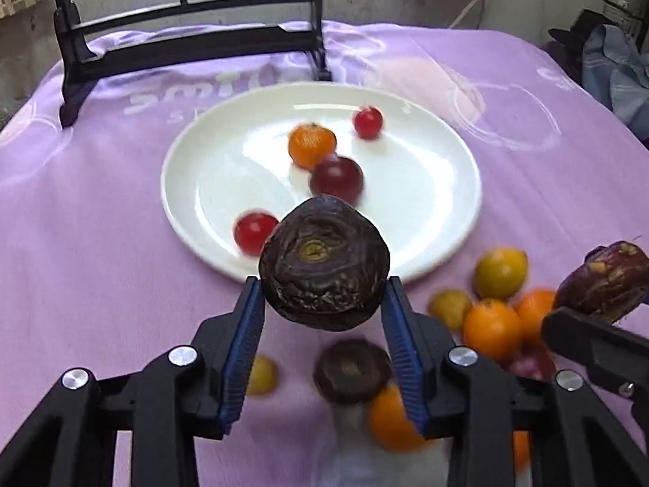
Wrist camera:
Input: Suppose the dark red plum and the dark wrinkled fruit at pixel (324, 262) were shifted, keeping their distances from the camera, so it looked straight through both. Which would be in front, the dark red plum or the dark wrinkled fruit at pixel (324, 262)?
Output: the dark wrinkled fruit
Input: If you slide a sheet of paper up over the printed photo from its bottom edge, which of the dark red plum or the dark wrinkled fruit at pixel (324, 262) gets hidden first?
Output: the dark wrinkled fruit
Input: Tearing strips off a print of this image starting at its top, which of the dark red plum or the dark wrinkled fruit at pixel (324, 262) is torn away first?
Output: the dark red plum
